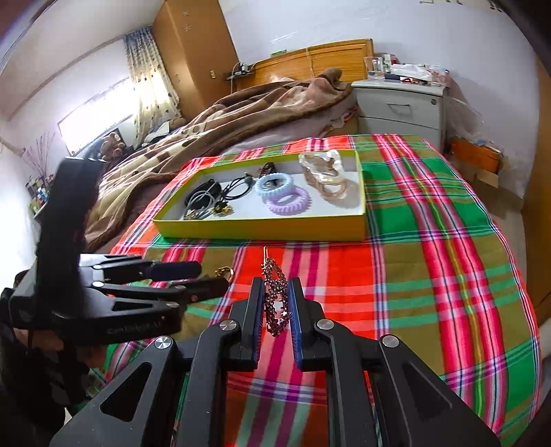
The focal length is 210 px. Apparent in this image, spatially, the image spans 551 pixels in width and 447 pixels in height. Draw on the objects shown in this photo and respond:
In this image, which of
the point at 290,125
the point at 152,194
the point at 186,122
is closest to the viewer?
the point at 152,194

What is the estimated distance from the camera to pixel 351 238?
0.630 ft

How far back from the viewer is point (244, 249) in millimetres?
221

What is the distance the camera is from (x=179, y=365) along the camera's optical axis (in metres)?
0.059

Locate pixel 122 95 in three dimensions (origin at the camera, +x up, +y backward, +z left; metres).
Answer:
(1.617, -1.646, 1.810)

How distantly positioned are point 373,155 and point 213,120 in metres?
0.998

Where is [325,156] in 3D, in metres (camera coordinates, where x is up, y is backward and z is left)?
(0.099, -0.264, -0.069)

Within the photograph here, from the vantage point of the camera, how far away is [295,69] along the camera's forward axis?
1.226m

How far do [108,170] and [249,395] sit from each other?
7.552ft

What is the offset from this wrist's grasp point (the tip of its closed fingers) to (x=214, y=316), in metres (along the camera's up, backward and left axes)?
(-0.039, -0.041, 0.053)

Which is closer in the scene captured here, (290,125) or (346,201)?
(346,201)

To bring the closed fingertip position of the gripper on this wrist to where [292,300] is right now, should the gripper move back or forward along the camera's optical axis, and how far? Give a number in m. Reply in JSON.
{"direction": "back", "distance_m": 0.034}

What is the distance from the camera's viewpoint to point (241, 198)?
0.302 meters

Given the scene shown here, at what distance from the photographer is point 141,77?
162.6 centimetres

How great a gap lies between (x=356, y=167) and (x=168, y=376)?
309mm

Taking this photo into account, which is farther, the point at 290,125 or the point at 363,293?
the point at 290,125

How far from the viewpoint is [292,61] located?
1199 mm

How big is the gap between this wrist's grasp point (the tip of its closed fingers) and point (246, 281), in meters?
0.070

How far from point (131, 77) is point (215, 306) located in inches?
110.98

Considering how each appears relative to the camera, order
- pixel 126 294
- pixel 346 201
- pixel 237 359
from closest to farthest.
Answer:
1. pixel 237 359
2. pixel 126 294
3. pixel 346 201

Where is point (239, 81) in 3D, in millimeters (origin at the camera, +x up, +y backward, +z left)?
(1496, -1721, 345)

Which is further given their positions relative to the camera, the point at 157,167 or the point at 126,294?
the point at 157,167

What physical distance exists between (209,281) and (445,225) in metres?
0.237

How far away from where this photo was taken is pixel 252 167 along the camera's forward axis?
0.337 meters

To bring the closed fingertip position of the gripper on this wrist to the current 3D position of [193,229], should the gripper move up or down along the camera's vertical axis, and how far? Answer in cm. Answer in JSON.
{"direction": "up", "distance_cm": 3.9}

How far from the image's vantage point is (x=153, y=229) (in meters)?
0.312

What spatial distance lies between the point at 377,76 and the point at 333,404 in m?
1.007
